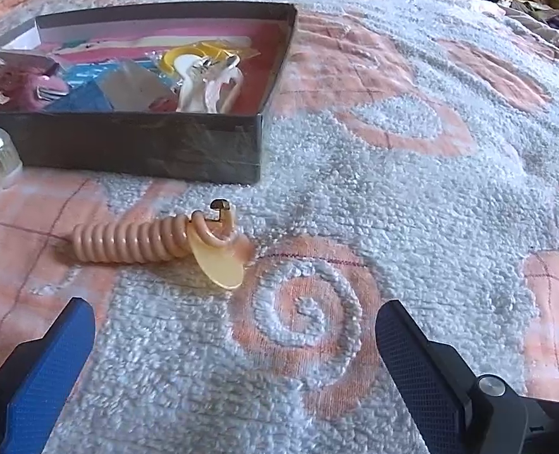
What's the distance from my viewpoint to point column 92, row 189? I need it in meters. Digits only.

0.185

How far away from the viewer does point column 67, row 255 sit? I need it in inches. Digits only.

6.3

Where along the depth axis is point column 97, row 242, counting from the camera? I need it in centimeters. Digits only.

15.2

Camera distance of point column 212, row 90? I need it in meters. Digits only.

0.203

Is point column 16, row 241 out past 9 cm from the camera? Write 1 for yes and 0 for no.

1

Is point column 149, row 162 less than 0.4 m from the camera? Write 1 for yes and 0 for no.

1

